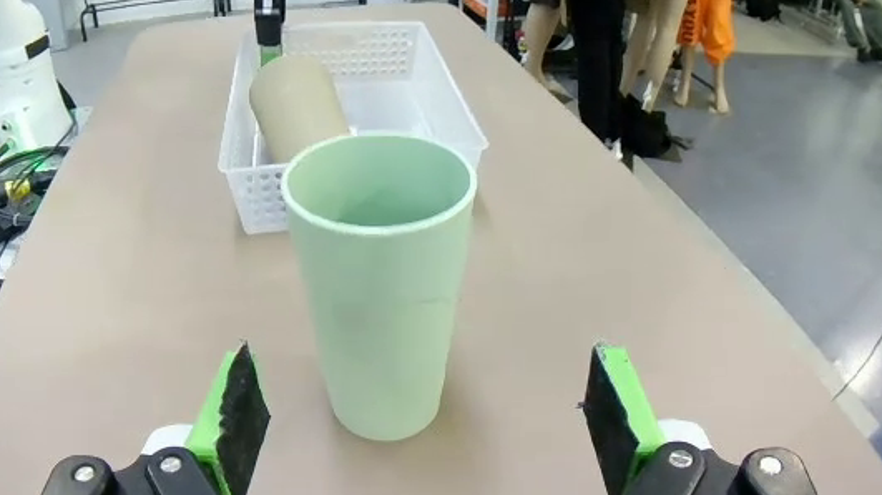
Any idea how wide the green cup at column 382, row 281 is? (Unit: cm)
Maybe 7.3 cm.
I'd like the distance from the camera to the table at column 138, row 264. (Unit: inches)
It's 17.6 in away.
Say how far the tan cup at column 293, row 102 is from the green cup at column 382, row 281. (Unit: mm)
Just about 300 mm.
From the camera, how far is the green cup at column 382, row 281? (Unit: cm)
Close to 24.6 cm.
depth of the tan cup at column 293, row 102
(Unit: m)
Depth: 0.508 m.
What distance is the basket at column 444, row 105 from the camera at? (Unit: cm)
58.7 cm, roughly.
